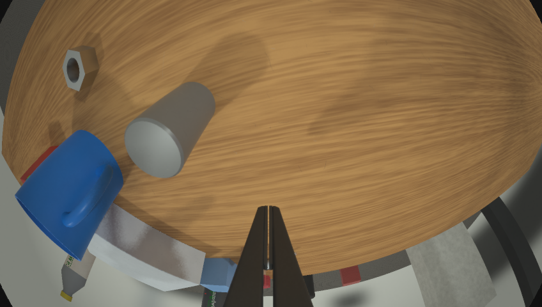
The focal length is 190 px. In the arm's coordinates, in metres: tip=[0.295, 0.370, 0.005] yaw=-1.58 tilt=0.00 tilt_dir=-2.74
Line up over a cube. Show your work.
Cube: at (218, 274)
Going straight down, the gripper lands at: (268, 157)
Gap right in the picture: about -0.075 m
Gap up in the picture: about -0.199 m
Picture right, in the arm's axes = (cos(yaw), sin(yaw)) = (cos(-1.58), sin(-1.58)) = (-0.009, -1.000)
Picture up, in the arm's axes = (-sin(yaw), cos(yaw)) = (1.000, -0.009)
Move = gap right * picture right + gap up * picture up = -0.075 * (-0.009, -1.000) + (-0.199) * (1.000, -0.009) = (-0.198, 0.077) m
New position = tip + move = (0.295, 0.370) + (-0.198, 0.077) = (0.097, 0.447) m
Distance to move = sqrt((-0.198)^2 + 0.077^2) = 0.212 m
Lined up to begin with (within 0.02 m)? 0.212 >= 0.02, so no
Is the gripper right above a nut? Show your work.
Nut: at (85, 65)
Going straight down, the gripper lands at: (268, 157)
Gap right in the picture: about -0.134 m
Gap up in the picture: about 0.090 m
Picture right, in the arm's axes = (cos(yaw), sin(yaw)) = (cos(-1.58), sin(-1.58)) = (-0.009, -1.000)
Picture up, in the arm's axes = (-sin(yaw), cos(yaw)) = (1.000, -0.009)
Move = gap right * picture right + gap up * picture up = -0.134 * (-0.009, -1.000) + 0.090 * (1.000, -0.009) = (0.091, 0.133) m
New position = tip + move = (0.295, 0.370) + (0.091, 0.133) = (0.386, 0.503) m
Distance to move = sqrt(0.091^2 + 0.133^2) = 0.161 m
Lined up (within 0.02 m)? 0.161 >= 0.02, so no
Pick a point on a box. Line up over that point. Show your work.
Box: at (146, 252)
Going straight down, the gripper lands at: (268, 157)
Gap right in the picture: about -0.159 m
Gap up in the picture: about -0.127 m
Picture right, in the arm's axes = (cos(yaw), sin(yaw)) = (cos(-1.58), sin(-1.58)) = (-0.009, -1.000)
Picture up, in the arm's axes = (-sin(yaw), cos(yaw)) = (1.000, -0.009)
Move = gap right * picture right + gap up * picture up = -0.159 * (-0.009, -1.000) + (-0.127) * (1.000, -0.009) = (-0.126, 0.160) m
New position = tip + move = (0.295, 0.370) + (-0.126, 0.160) = (0.169, 0.530) m
Distance to move = sqrt((-0.126)^2 + 0.160^2) = 0.204 m
Lined up to begin with (within 0.02 m)? 0.204 >= 0.02, so no
